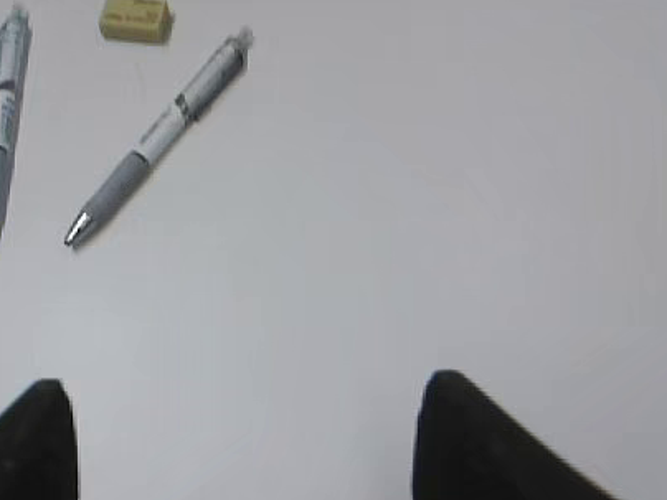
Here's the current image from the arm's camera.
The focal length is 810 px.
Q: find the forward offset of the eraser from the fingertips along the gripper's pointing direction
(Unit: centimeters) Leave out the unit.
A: 33.0
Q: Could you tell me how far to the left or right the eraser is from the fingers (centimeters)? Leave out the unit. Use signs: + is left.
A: +5.4
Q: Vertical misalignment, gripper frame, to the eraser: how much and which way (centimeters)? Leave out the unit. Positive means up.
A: +1.8
